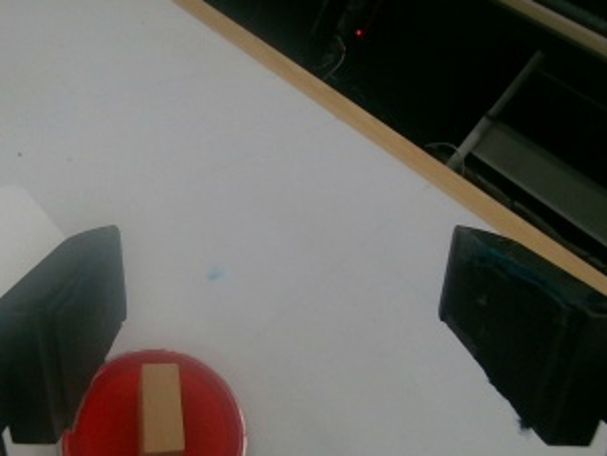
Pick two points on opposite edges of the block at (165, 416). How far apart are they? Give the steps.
Real span: about 1.6 cm
Endpoints: (139, 416), (181, 416)
Span in the image = 181 - 139 = 42 px
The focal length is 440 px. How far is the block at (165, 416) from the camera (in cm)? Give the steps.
Depth = focal length * real span / span in the image = 440 * 1.6 / 42 = 16.8 cm
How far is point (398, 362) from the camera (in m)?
0.27
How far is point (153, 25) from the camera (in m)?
0.49
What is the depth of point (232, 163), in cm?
35.5
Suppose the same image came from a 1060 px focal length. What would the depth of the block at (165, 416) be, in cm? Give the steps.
Depth = focal length * real span / span in the image = 1060 * 1.6 / 42 = 40.4 cm
